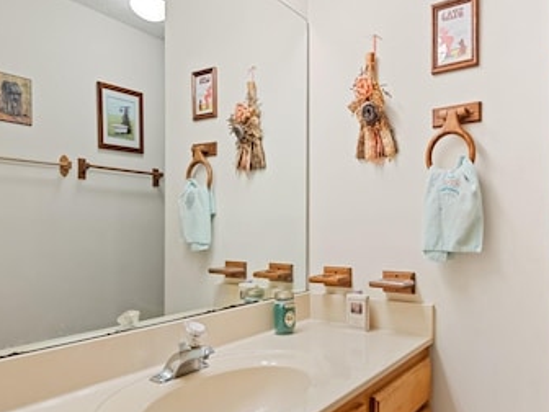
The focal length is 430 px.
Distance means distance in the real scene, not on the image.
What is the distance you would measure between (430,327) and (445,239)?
1.01 ft

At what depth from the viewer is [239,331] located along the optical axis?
4.55 ft

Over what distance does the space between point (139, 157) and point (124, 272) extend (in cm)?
31

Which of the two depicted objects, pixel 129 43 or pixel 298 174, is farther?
pixel 298 174

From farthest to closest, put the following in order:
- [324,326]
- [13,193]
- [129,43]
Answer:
[324,326]
[129,43]
[13,193]

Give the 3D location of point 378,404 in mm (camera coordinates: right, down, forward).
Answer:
(264, 494, 1011)

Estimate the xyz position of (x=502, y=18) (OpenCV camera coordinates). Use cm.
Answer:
(69, -56, 119)

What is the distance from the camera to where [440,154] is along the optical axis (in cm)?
131

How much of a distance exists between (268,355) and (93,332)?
0.44 meters

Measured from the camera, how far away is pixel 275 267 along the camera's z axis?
158 cm

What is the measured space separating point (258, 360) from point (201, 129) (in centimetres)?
72

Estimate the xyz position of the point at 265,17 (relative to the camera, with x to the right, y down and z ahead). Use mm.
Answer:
(-11, -676, 1584)

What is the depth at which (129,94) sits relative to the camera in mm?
1218

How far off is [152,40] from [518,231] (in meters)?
1.17

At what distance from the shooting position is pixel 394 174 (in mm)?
1409

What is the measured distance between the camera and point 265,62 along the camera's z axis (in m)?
1.59

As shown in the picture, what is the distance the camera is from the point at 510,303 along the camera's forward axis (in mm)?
1147

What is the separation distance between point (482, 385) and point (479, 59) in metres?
1.00

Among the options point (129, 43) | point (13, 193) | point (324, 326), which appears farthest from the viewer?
point (324, 326)

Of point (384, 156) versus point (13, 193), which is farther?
point (384, 156)

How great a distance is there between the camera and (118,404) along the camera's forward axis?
938 millimetres

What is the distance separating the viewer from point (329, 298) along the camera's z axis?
157 centimetres
